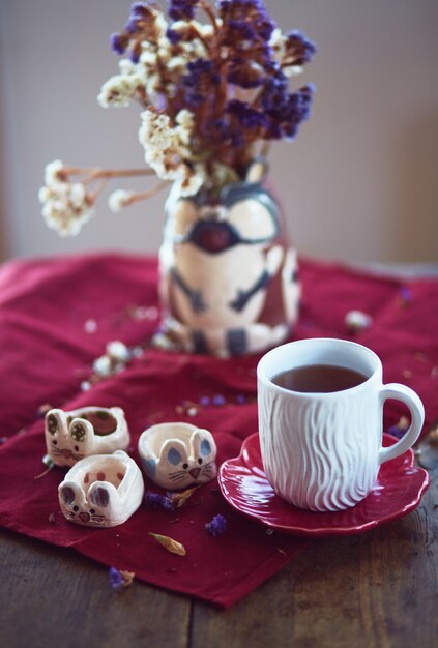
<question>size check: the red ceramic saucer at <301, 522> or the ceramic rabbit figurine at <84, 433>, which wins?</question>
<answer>The red ceramic saucer</answer>
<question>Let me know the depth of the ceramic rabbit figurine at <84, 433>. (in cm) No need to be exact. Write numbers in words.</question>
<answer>Ninety-one centimetres</answer>
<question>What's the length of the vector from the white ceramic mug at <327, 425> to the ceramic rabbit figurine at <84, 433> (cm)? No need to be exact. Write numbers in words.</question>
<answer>Nineteen centimetres</answer>
